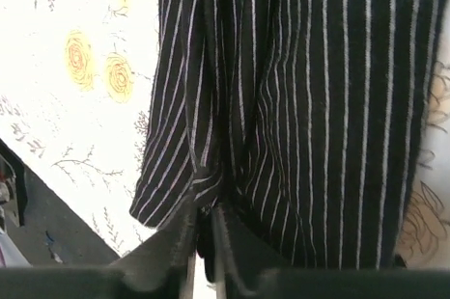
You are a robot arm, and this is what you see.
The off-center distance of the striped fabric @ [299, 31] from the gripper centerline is 3 cm to the right.
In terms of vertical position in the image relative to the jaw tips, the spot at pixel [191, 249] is further down.
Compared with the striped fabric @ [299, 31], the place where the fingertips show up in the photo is lower.
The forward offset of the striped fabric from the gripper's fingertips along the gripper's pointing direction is 2 cm.
